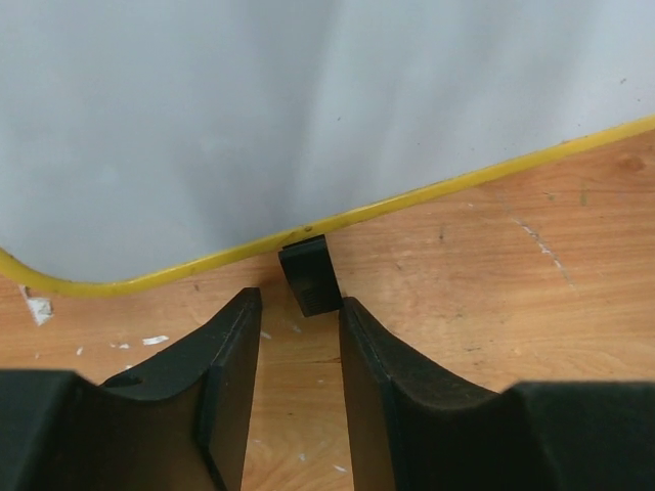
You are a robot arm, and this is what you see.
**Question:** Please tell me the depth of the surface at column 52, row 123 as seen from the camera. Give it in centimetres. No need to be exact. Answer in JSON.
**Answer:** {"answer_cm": 8}

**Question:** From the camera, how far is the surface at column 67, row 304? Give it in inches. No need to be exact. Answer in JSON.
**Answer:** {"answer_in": 6}

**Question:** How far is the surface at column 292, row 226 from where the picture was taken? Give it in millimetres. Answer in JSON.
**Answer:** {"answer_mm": 123}

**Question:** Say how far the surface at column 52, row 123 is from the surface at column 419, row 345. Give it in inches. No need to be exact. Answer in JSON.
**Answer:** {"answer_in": 5}

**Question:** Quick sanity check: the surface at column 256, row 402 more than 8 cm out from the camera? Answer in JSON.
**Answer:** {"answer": true}

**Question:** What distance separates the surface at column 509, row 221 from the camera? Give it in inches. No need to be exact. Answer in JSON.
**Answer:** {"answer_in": 6}

